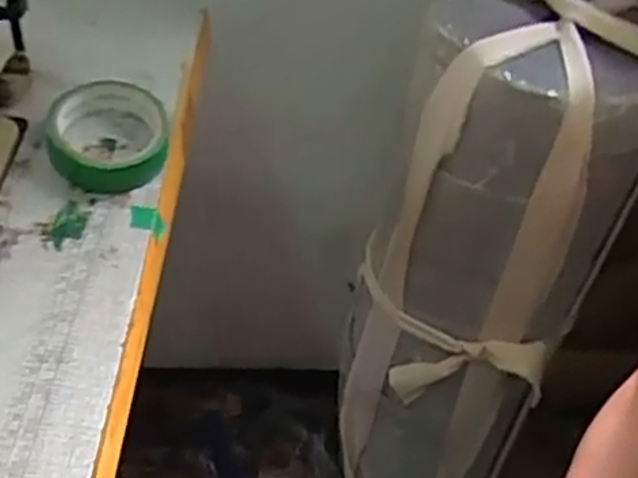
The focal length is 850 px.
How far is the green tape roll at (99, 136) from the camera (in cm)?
57.0
